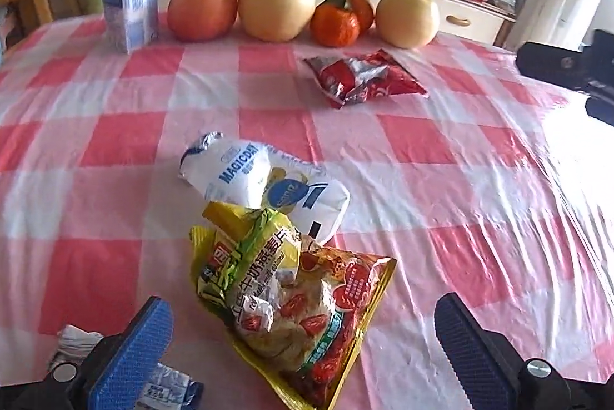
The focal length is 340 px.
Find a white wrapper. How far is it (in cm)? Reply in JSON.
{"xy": [265, 177], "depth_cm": 18.9}
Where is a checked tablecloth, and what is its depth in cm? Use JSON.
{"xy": [443, 182], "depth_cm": 23.4}
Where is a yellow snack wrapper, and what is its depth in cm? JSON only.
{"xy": [299, 310], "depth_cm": 12.6}
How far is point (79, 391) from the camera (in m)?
0.058
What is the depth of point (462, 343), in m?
0.088
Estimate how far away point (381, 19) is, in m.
0.356
